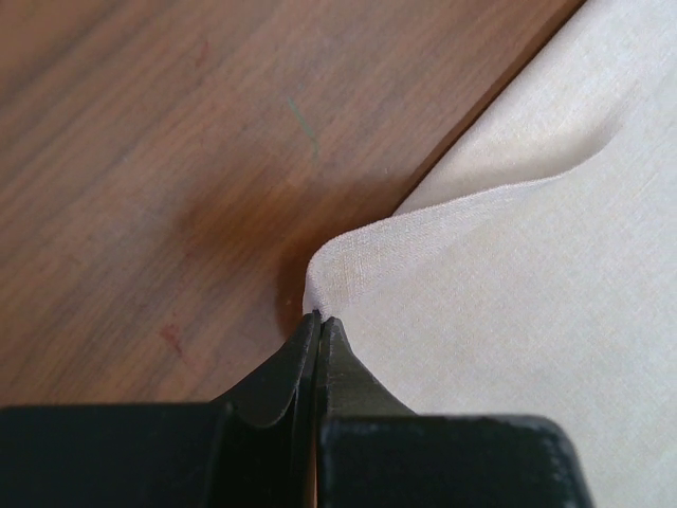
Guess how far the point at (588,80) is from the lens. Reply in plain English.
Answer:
I'd say 9.0 inches.
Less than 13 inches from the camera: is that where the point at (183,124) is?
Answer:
Yes
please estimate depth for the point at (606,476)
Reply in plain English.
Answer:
About 12.3 inches.
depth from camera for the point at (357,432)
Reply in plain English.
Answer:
Depth: 1.3 inches.
